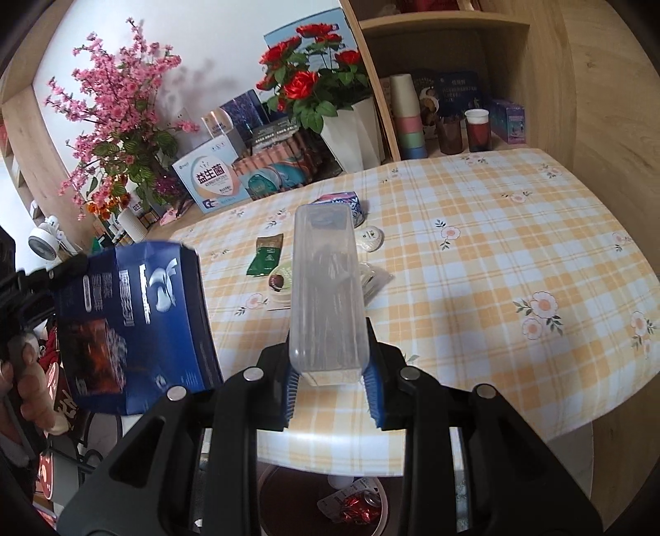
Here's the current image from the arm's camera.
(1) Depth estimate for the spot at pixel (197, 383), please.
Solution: 15.3 centimetres
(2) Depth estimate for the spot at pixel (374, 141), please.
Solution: 58.7 centimetres
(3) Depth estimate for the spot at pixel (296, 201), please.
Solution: 59.0 centimetres
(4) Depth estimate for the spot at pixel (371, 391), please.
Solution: 7.6 centimetres
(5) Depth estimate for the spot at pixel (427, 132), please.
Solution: 67.2 centimetres
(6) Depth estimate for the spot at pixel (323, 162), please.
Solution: 76.5 centimetres
